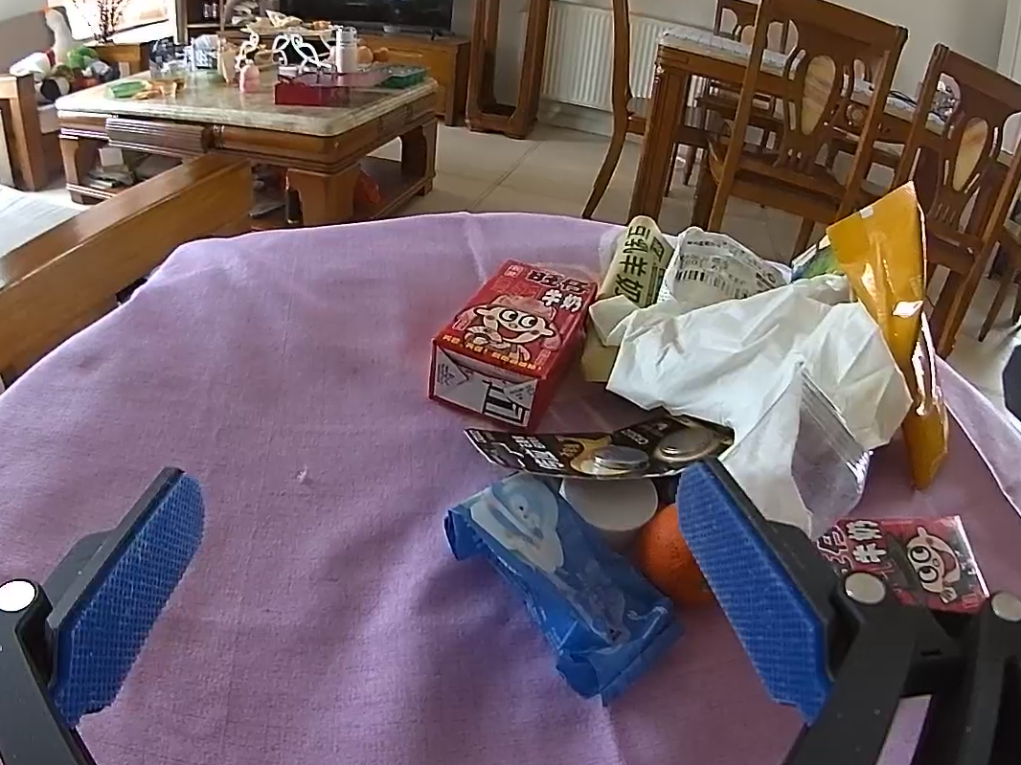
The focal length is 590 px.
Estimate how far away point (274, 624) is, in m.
0.165
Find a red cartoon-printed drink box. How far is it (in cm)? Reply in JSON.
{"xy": [500, 359], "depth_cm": 23.4}
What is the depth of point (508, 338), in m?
0.246
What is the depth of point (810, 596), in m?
0.062
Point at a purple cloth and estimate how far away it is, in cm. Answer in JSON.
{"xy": [340, 718], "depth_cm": 14.0}
